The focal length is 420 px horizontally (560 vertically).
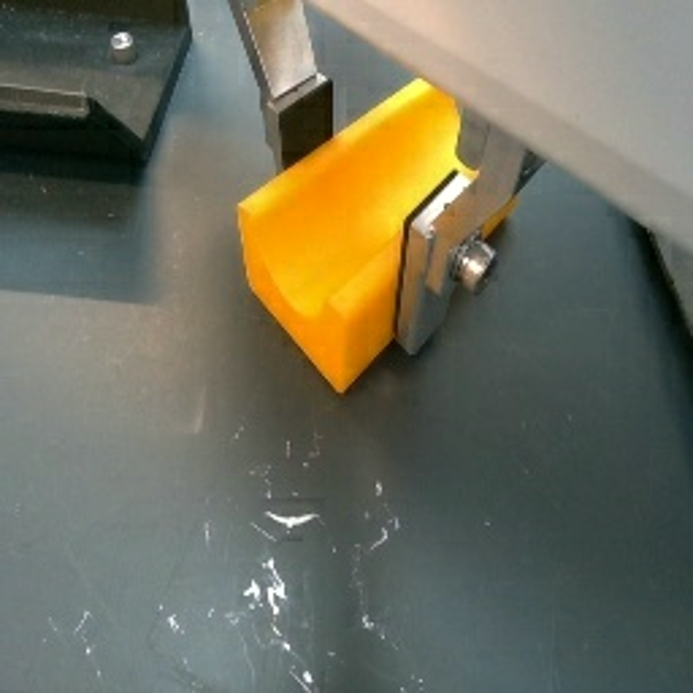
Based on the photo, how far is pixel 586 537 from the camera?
11.9cm

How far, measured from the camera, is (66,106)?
0.130m

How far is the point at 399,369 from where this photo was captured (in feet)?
0.457

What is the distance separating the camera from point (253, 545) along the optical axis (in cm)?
11.3

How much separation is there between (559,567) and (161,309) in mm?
136

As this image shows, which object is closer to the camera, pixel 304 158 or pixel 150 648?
pixel 150 648

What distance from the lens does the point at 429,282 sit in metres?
0.120

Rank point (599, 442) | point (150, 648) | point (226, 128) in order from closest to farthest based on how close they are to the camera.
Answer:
point (150, 648), point (599, 442), point (226, 128)

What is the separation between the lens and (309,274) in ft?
0.459

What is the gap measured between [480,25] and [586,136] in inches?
0.82

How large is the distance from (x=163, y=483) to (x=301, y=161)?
0.299 ft

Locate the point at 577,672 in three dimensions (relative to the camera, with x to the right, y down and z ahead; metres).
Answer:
(0.060, 0.061, 0.105)

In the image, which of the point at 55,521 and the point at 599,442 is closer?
the point at 55,521

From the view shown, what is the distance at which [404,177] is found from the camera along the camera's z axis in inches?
6.15

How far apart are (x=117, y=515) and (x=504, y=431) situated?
0.114m

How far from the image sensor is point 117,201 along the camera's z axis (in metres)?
0.164

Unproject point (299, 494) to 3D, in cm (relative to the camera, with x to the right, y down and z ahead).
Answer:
(-1.1, 3.1, 11.9)

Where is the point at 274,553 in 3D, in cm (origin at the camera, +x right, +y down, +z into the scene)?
(-1.7, 4.1, 11.2)

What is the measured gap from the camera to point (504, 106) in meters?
0.068

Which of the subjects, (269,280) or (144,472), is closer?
(144,472)

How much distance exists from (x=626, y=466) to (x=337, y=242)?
0.348 ft

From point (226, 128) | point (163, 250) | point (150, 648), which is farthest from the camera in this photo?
point (226, 128)

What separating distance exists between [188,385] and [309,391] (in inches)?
1.50
